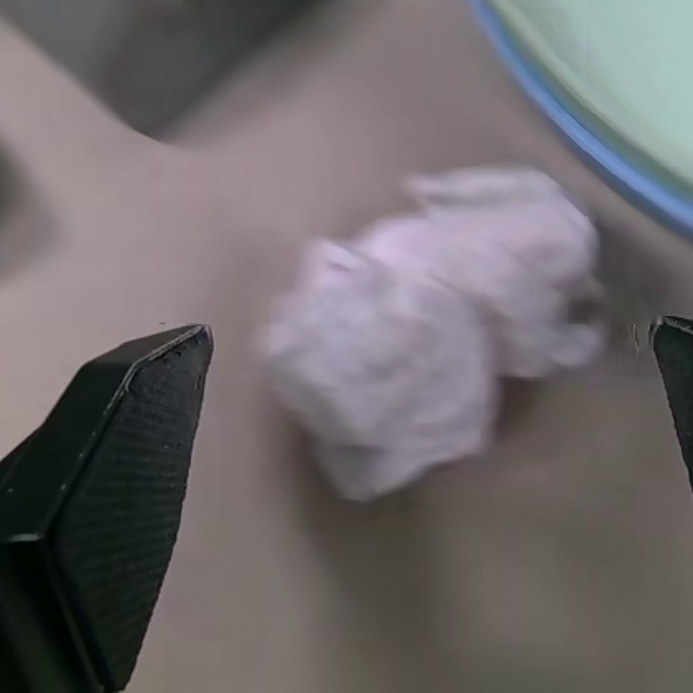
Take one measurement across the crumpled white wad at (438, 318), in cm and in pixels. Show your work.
Real span ≈ 5.6 cm
Edges: (296, 415), (588, 218)
Span in the image = sqrt((588 - 296)^2 + (415 - 218)^2) = 352 px
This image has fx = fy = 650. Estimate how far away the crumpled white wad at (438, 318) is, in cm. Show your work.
Depth = focal length * real span / span in the image = 650 * 5.6 / 352 = 10.3 cm
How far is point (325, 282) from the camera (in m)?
0.097
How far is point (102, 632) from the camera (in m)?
0.063
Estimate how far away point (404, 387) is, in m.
0.097
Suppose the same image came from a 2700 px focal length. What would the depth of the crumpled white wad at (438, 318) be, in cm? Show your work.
Depth = focal length * real span / span in the image = 2700 * 5.6 / 352 = 43.0 cm
